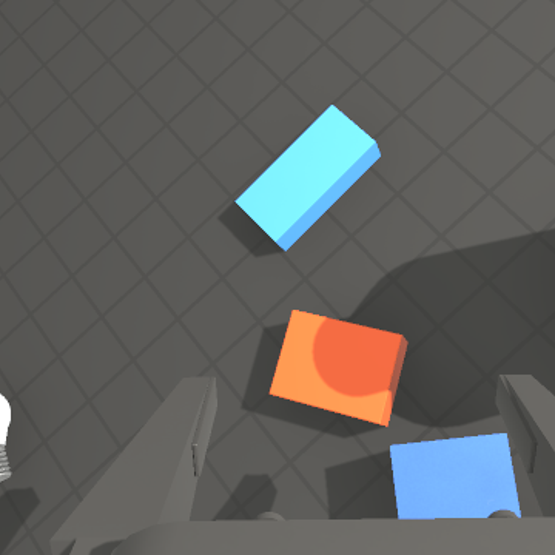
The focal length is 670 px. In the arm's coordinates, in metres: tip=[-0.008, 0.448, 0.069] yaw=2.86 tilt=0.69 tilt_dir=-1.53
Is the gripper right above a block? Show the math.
Block: at (339, 367)
Where the gripper would land, going straight down: (409, 414)
Error right in the picture: about -0.024 m
Error up in the picture: about 0.018 m
Picture right, in the arm's axes = (cos(yaw), sin(yaw)) = (cos(2.86), sin(2.86)) = (-0.961, 0.278)
Picture up, in the arm's axes = (-sin(yaw), cos(yaw)) = (-0.278, -0.961)
Move = error right * picture right + error up * picture up = -0.024 * (-0.961, 0.278) + 0.018 * (-0.278, -0.961) = (0.018, -0.024) m
Goal = tip + move = (-0.008, 0.448) + (0.018, -0.024) = (0.010, 0.424) m
Distance to move = sqrt(0.018^2 + (-0.024)^2) = 0.030 m
Lined up (within 0.02 m)? 0.030 >= 0.02, so no
